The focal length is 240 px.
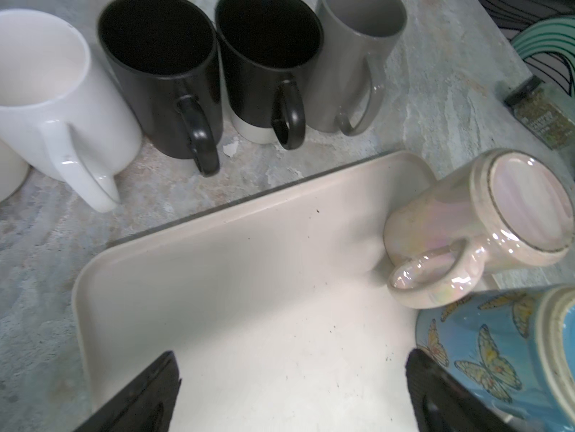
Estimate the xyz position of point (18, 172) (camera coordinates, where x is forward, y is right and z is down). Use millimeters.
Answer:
(208, -227, -34)

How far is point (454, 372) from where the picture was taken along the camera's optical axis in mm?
192

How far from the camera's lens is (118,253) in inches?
8.13

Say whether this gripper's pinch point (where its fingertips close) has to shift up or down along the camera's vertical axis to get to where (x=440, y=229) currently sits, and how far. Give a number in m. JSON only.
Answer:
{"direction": "up", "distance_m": 0.043}

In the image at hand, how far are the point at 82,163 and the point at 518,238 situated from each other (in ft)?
0.958

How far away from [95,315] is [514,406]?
0.309 meters

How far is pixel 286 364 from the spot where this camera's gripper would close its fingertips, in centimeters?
13.4

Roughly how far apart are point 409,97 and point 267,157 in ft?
0.777

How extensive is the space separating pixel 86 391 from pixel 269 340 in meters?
0.140

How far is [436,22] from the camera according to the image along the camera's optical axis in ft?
1.399

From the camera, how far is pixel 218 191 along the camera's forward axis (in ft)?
0.828

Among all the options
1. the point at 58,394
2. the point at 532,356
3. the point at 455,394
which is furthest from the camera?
the point at 58,394

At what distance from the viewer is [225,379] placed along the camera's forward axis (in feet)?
0.644

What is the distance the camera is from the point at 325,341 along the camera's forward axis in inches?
8.67

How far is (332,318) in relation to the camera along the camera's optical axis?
22.8 centimetres

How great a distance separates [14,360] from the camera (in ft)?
0.587

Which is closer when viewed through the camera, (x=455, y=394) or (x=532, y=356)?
(x=455, y=394)

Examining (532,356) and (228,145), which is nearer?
(532,356)

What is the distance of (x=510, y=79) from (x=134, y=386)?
61.0cm

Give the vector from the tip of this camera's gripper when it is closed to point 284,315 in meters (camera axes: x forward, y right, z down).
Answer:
(0.129, -0.003, 0.032)

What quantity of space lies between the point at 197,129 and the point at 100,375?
187 millimetres

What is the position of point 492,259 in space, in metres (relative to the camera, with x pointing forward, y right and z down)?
(0.165, 0.143, 0.028)

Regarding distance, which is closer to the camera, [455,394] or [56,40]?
[455,394]

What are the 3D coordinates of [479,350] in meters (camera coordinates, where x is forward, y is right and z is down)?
(0.171, 0.140, 0.092)

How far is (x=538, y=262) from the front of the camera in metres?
0.155

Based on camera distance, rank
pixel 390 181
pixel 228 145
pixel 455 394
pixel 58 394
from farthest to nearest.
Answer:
pixel 390 181 > pixel 228 145 > pixel 58 394 > pixel 455 394

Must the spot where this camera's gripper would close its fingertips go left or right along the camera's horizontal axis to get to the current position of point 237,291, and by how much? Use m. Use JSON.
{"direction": "left", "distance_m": 0.046}
